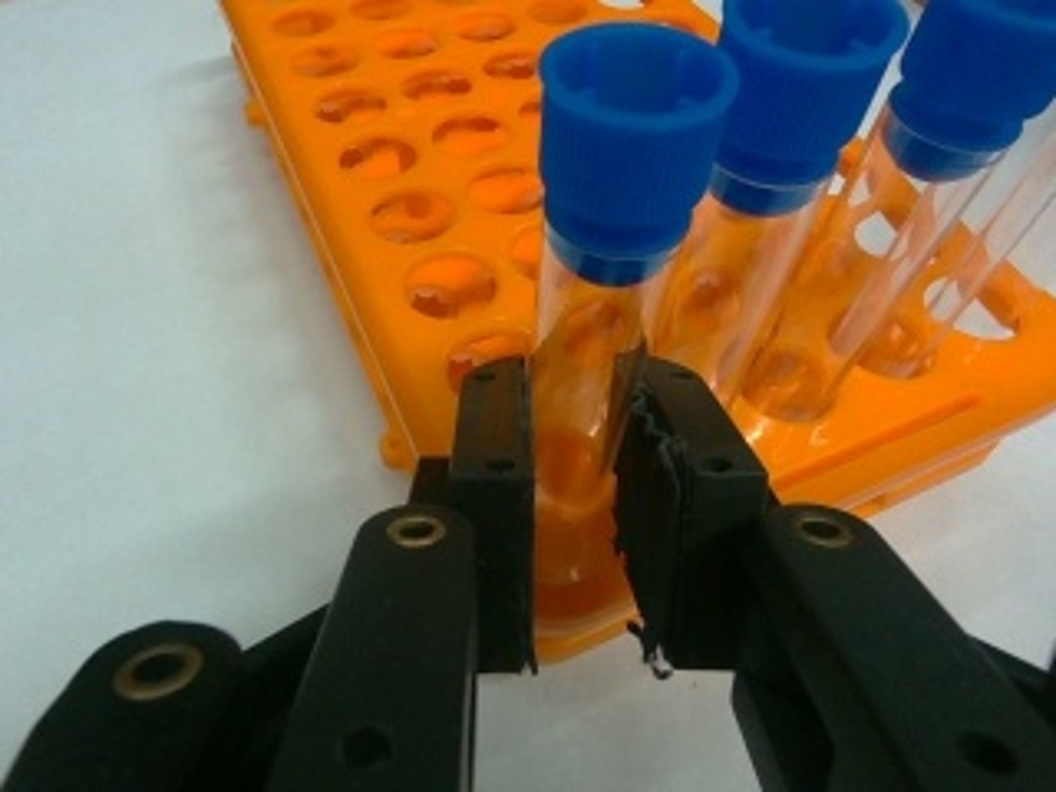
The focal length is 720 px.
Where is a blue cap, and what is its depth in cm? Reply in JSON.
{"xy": [638, 77], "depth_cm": 6.1}
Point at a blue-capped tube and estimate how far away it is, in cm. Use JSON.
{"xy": [994, 51], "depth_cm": 6.9}
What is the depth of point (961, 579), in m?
0.156
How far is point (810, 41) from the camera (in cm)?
6.1
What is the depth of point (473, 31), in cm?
19.9
